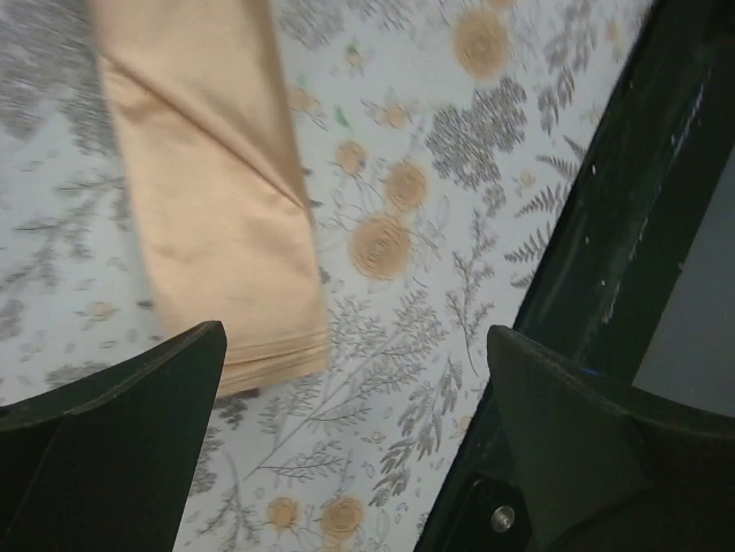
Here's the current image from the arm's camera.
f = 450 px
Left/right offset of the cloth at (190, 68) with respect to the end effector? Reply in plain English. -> Looks like 82mm left.
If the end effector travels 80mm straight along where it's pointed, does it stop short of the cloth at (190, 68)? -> yes
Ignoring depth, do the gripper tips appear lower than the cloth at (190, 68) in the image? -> Yes.
